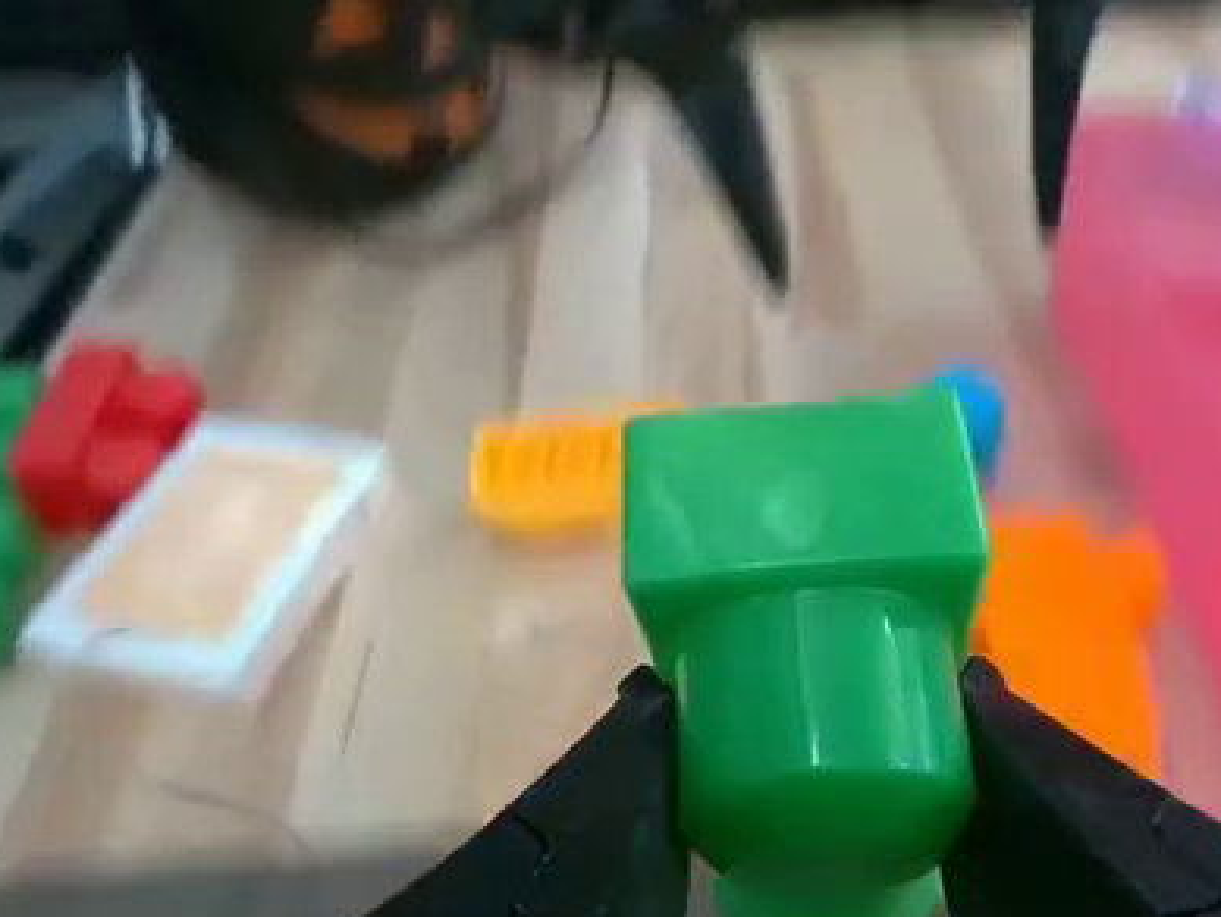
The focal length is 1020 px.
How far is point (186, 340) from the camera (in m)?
0.388
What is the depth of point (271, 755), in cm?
26.7
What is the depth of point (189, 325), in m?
0.395
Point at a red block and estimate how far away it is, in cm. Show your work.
Location: (117, 409)
Endpoints: (38, 525), (143, 368)
Size in the image = √((143 − 38)² + (525 − 368)²) = 189 px
True size ≈ 6.0 cm
Depth = focal length × true size ÷ size in the image = 1020 × 6.0 ÷ 189 = 32.4 cm
